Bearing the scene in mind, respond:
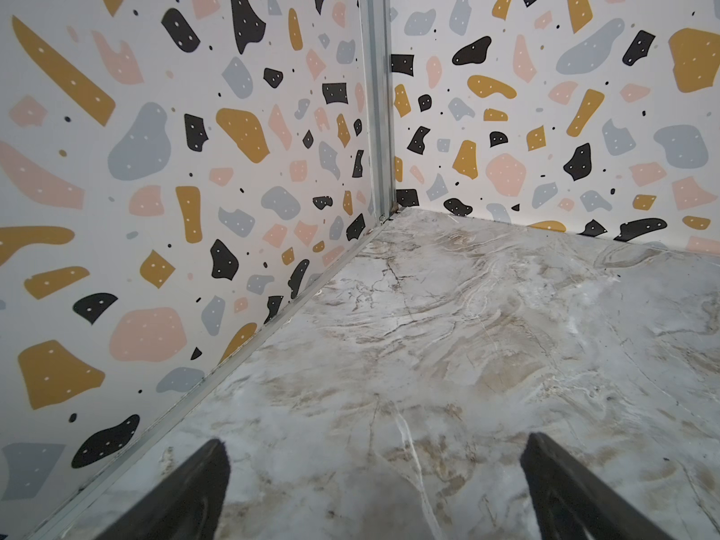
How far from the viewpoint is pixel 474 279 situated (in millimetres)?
347

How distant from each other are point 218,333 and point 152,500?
0.958 ft

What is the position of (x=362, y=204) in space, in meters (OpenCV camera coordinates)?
(0.005, -0.105, 0.536)

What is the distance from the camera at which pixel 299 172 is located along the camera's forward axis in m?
0.403

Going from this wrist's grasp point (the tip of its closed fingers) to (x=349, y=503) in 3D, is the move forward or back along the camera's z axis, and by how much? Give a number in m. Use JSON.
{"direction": "forward", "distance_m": 0.090}

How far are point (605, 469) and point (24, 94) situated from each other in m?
0.424

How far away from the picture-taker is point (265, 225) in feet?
1.224

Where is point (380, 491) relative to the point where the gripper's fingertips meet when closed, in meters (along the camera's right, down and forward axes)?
(0.010, 0.075, 0.093)

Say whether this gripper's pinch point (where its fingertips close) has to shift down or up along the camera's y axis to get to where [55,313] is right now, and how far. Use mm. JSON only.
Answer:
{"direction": "up", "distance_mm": 25}

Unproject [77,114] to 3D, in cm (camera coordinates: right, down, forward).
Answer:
(-19.4, -10.0, 22.5)

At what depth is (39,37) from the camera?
0.677ft

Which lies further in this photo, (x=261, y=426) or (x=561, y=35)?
(x=561, y=35)

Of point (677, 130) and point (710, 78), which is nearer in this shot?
point (710, 78)

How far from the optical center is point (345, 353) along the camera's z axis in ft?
0.918

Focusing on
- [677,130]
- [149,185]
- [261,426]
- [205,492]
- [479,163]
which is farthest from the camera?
[479,163]

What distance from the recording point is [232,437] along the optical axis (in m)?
0.227

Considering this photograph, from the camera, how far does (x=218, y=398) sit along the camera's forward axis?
258 millimetres

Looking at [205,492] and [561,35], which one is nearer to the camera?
[205,492]

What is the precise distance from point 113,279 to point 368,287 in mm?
235

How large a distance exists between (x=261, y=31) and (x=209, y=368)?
33.8 centimetres

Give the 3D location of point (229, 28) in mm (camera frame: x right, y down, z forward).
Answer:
(-120, -211, 300)

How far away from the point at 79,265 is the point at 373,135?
0.408m

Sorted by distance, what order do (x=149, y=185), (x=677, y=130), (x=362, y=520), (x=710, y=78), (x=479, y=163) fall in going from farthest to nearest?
(x=479, y=163) → (x=677, y=130) → (x=710, y=78) → (x=149, y=185) → (x=362, y=520)

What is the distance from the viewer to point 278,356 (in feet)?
0.940

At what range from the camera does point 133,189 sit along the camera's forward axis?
26.0 cm

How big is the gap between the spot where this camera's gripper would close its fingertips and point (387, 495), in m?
0.119

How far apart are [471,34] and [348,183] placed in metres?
0.245
